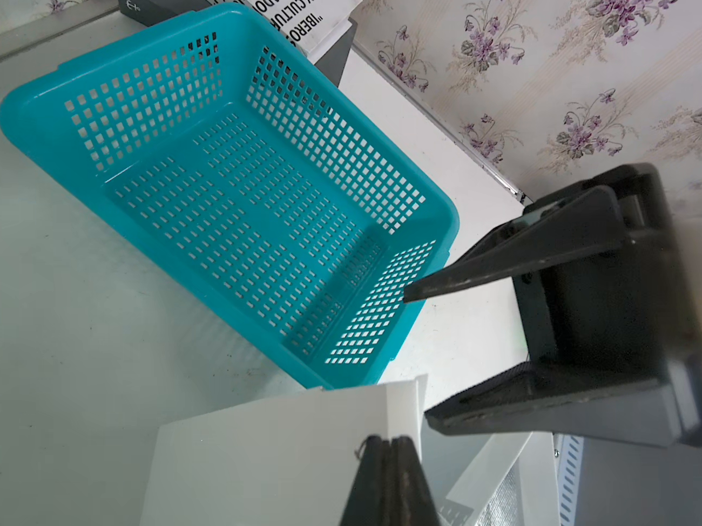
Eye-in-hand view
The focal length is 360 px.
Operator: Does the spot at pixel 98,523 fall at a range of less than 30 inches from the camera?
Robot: Yes
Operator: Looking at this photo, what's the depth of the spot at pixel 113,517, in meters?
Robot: The camera is 0.320 meters from the spot at pixel 113,517.
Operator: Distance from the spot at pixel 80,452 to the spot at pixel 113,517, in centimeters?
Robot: Roughly 5.4 centimeters.
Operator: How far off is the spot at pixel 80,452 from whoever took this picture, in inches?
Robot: 12.8 inches or so.
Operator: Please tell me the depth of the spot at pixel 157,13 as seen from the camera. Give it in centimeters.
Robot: About 46.1 centimeters from the camera.
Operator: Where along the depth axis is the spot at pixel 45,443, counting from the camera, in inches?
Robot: Estimated at 12.6 inches.
